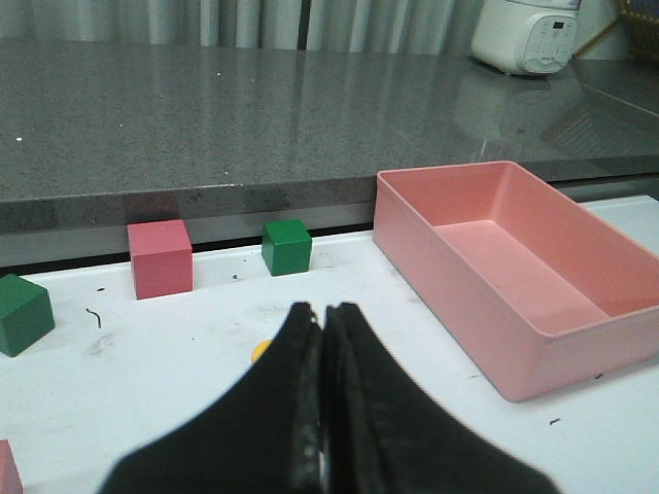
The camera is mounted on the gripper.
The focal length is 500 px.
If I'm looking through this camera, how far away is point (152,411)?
0.442 m
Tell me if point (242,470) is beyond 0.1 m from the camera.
nope
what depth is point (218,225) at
0.632 m
